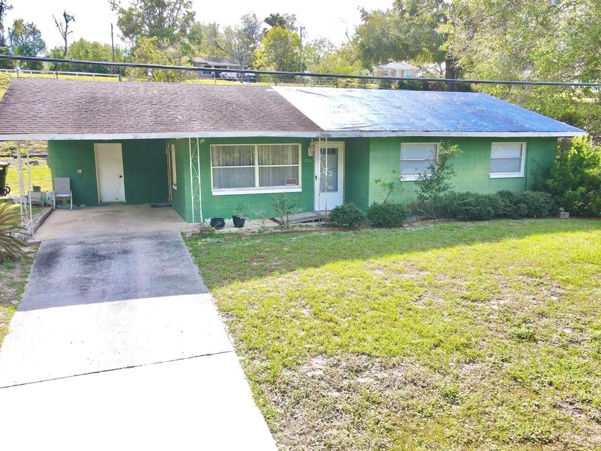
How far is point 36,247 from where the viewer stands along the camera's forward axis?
10.1 metres

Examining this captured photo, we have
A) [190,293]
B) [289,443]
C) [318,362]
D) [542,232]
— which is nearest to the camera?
[289,443]

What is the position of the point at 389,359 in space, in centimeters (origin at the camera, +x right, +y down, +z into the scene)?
(98, 148, 532)

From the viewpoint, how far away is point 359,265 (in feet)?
28.5

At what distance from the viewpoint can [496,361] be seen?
208 inches

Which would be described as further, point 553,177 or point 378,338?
point 553,177

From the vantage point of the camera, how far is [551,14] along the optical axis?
78.1 feet

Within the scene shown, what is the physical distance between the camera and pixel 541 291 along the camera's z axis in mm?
7199

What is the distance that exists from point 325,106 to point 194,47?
58873 millimetres

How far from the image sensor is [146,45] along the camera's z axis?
40.4 meters

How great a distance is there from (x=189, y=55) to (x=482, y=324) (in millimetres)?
62407

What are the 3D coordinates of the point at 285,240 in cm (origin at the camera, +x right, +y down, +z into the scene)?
(-35, 35, 1081)

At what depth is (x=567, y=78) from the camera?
2303 centimetres

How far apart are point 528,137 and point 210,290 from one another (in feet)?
41.3

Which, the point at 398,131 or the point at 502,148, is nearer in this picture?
the point at 398,131

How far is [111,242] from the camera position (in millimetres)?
10582

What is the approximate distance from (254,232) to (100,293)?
4952 millimetres

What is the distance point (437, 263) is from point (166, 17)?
60803 mm

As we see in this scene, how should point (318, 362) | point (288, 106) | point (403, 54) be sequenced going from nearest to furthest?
1. point (318, 362)
2. point (288, 106)
3. point (403, 54)

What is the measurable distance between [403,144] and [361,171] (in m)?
1.55

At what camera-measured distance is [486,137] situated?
1500 cm

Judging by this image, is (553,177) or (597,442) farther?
(553,177)

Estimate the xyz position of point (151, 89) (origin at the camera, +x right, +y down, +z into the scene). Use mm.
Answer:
(-4747, -4334, 15491)
